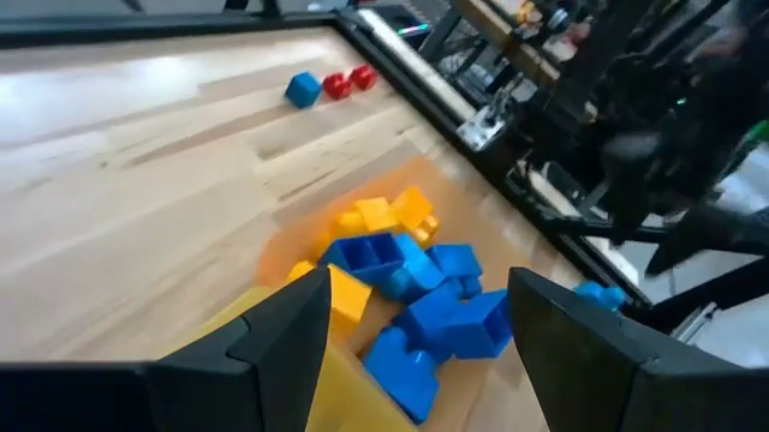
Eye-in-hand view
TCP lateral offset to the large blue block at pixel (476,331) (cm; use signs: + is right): 5.9
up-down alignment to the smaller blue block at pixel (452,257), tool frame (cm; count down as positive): 12.7
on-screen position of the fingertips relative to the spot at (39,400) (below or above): above
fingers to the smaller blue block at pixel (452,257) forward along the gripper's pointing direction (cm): 28.6
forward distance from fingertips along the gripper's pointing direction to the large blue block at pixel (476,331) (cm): 15.8
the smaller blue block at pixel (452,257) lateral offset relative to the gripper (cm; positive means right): 5.9
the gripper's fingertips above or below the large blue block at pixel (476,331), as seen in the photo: above
